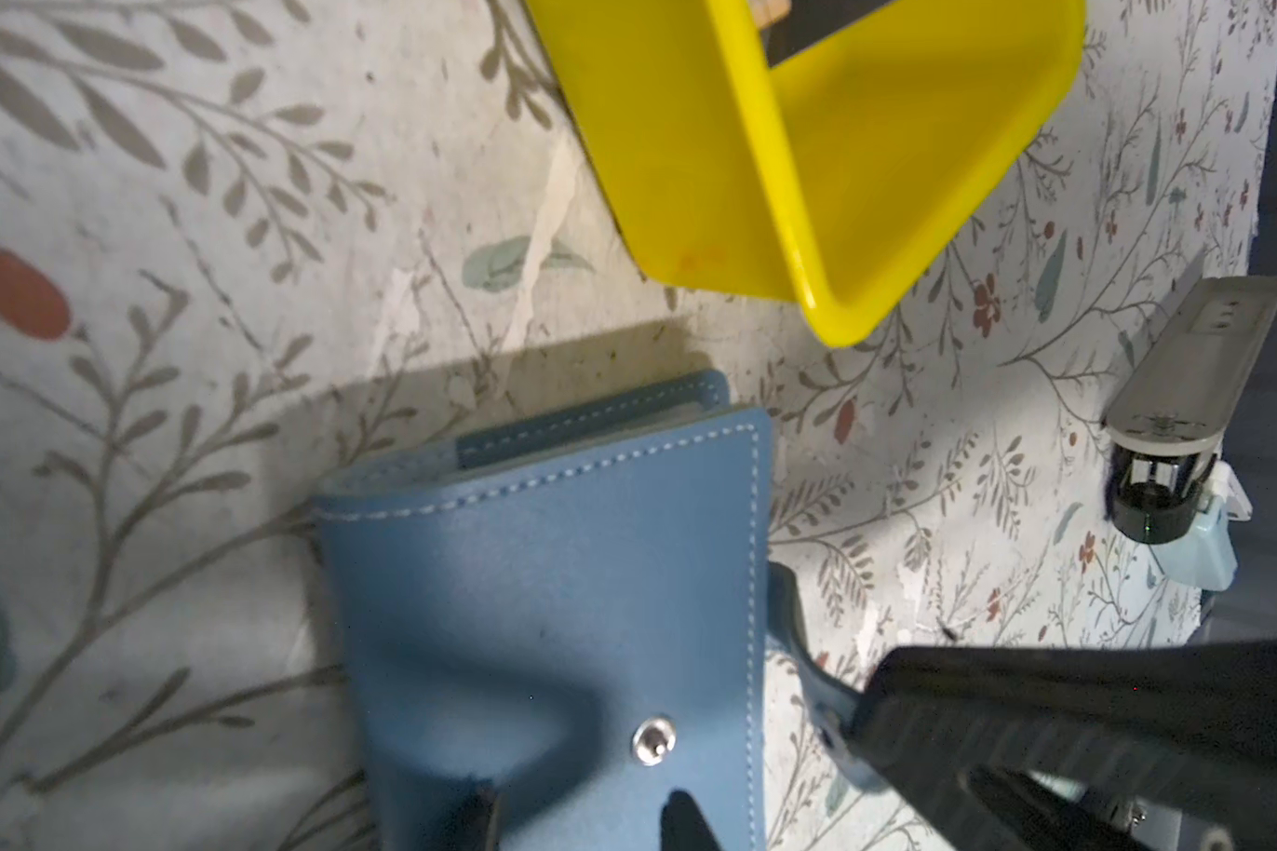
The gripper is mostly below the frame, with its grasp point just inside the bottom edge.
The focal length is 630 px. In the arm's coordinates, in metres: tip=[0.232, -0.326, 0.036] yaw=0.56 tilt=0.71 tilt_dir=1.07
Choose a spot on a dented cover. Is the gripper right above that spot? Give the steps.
Dented cover: pixel (553, 591)
Spot straight below the gripper: (564, 819)
Gap right in the picture ≈ -0.004 m
Gap up in the picture ≈ 0.035 m
Picture right, in the arm's axes = (cos(yaw), sin(yaw)) = (cos(0.56), sin(0.56)) = (0.847, 0.531)
Picture up, in the arm's axes = (-sin(yaw), cos(yaw)) = (-0.531, 0.847)
Move = gap right × picture right + gap up × picture up = -0.004 × (0.847, 0.531) + 0.035 × (-0.531, 0.847) = (-0.022, 0.028) m
New position = tip + move = (0.232, -0.326) + (-0.022, 0.028) = (0.210, -0.298) m
Length of the move = √((-0.022)² + 0.028²) = 0.036 m
Lined up (within 0.02 m)? 0.036 ≥ 0.02, so no
